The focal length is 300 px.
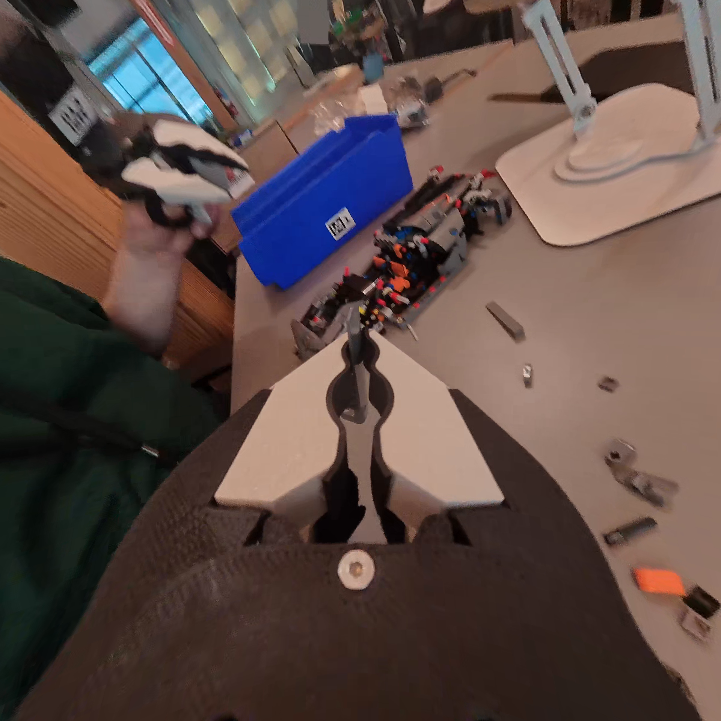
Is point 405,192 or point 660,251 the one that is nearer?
point 660,251

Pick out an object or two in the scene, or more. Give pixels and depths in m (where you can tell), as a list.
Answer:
- bench [585,312]: 0.228 m
- long lego chassis [421,249]: 0.312 m
- grey beam [359,374]

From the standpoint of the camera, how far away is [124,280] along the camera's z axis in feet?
1.24

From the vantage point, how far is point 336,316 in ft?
0.98

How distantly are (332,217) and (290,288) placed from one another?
5.07 inches

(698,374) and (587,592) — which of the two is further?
(698,374)

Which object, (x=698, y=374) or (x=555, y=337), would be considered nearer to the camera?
(x=698, y=374)

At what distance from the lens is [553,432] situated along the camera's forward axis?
0.635 ft

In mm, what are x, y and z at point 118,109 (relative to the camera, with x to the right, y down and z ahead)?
(-3490, -3626, 4362)

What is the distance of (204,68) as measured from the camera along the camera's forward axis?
497.4 cm

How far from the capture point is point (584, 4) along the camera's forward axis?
2072mm

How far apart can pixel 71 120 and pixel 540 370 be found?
45.0 centimetres

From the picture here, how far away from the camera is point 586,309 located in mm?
229

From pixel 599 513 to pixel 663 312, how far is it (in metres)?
0.14

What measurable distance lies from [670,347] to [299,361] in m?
0.32

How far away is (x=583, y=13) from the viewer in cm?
203.4

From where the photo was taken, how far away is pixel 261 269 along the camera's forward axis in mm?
459

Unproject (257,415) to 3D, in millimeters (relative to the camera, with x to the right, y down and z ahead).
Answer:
(-29, 15, 85)
